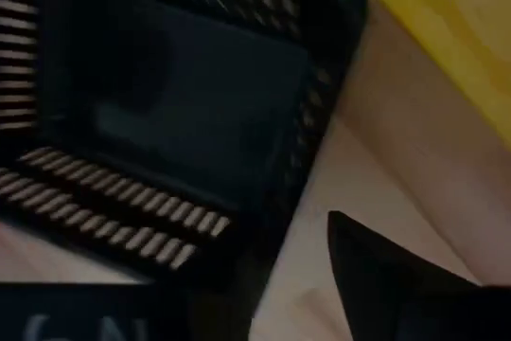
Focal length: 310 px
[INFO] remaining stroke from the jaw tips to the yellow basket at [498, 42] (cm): 2
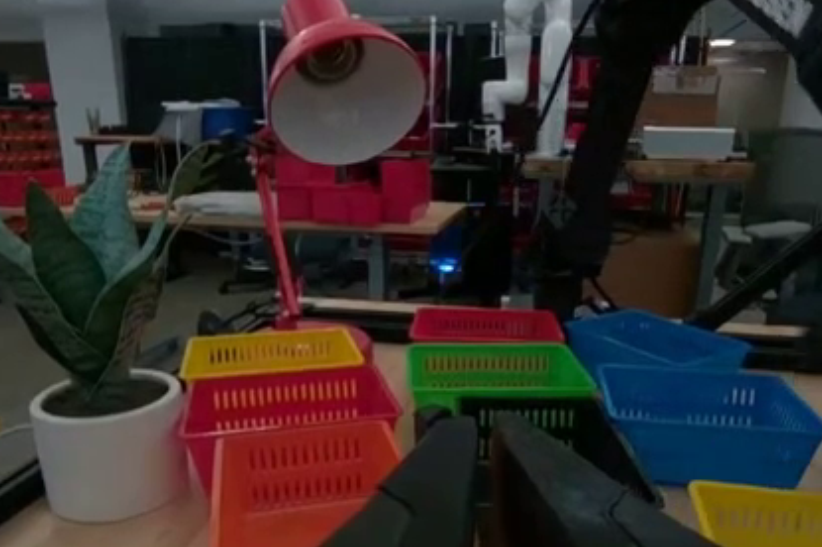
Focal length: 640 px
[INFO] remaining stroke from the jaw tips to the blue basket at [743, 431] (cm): 32
